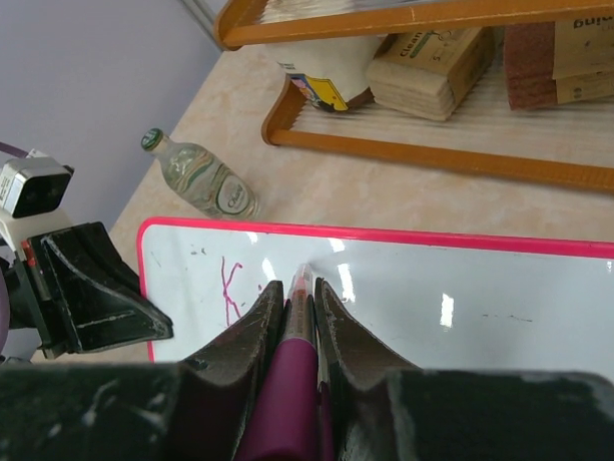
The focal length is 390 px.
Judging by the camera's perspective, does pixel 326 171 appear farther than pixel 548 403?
Yes

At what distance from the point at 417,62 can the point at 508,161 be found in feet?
0.459

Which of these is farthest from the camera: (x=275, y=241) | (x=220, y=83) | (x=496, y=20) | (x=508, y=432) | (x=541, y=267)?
(x=220, y=83)

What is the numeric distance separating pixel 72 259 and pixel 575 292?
0.332 metres

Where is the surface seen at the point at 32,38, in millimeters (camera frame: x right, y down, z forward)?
(-420, -293, 602)

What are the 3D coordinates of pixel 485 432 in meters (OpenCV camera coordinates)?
(0.014, 0.016, 0.031)

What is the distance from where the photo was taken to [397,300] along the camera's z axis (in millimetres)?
196

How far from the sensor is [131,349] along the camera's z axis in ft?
1.753

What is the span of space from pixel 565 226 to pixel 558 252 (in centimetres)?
21.9

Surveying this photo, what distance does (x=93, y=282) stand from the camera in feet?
1.019

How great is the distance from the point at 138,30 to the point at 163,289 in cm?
60.7

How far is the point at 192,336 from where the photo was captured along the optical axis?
29.5 centimetres

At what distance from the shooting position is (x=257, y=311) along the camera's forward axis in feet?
0.367

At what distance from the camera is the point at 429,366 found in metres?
0.190

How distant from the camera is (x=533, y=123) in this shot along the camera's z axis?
0.382 m

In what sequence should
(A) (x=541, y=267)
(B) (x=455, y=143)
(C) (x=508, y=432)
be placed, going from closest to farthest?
(C) (x=508, y=432)
(A) (x=541, y=267)
(B) (x=455, y=143)

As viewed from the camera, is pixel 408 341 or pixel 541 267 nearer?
pixel 541 267

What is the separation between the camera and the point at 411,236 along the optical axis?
18.8cm

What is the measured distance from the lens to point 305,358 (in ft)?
0.281

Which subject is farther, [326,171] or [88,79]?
[88,79]

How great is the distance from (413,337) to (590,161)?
27.2 centimetres

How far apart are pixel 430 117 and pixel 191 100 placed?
1.827 feet

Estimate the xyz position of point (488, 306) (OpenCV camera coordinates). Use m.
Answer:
(0.080, 0.033, 0.171)
